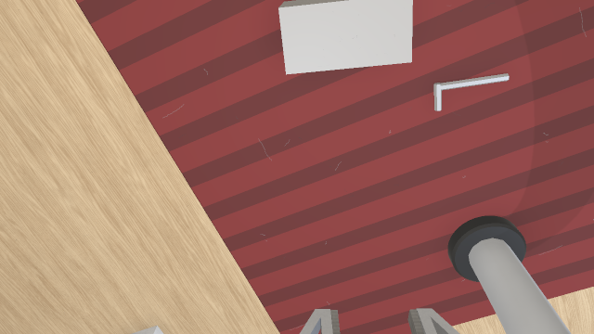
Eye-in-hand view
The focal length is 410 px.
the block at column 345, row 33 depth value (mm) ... 343
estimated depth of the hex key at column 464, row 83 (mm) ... 432
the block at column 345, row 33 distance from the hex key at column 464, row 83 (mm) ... 164
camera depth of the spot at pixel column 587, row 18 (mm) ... 408
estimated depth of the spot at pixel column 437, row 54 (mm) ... 427
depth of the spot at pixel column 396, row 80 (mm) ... 440
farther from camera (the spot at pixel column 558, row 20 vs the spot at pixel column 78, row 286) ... spot at pixel column 78, row 286
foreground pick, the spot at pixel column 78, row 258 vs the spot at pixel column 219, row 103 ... spot at pixel column 219, row 103
